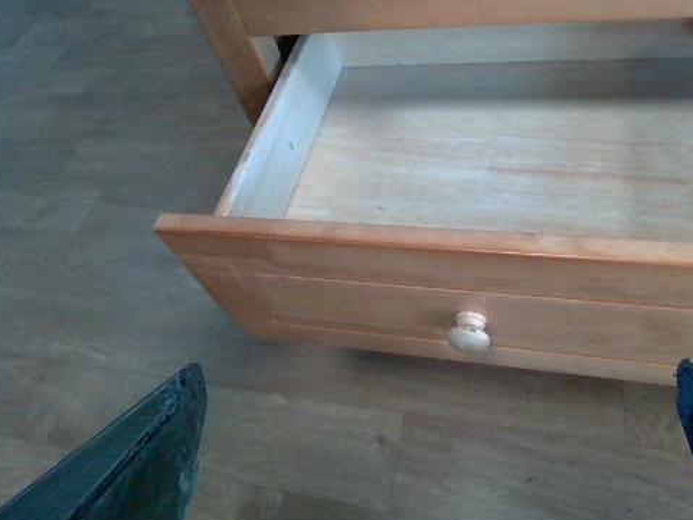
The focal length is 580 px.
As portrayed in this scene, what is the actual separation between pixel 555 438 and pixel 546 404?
38 mm

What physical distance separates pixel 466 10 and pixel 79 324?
723 mm

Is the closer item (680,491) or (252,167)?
(252,167)

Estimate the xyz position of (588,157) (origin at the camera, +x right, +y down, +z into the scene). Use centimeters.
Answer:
(18.5, -7.8, 42.4)

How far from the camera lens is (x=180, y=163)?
99.7 cm

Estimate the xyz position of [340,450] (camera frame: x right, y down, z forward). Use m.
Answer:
(-0.006, 0.215, 0.652)

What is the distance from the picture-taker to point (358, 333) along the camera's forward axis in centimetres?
40.0

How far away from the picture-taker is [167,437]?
85 millimetres

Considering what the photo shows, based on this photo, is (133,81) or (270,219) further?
(133,81)

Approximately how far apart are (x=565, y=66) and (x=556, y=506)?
422mm

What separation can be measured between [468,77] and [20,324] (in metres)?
0.76

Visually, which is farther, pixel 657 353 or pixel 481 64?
pixel 481 64

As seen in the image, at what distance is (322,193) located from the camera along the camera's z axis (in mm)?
470

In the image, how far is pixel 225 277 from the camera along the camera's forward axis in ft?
1.23

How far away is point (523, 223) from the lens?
408mm

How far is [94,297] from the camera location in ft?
2.89

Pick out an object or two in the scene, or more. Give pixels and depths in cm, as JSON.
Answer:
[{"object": "wood-plank floor", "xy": [65, 258], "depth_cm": 94.1}, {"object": "round pale knob", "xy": [468, 334], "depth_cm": 32.3}]

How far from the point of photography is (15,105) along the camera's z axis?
1235mm
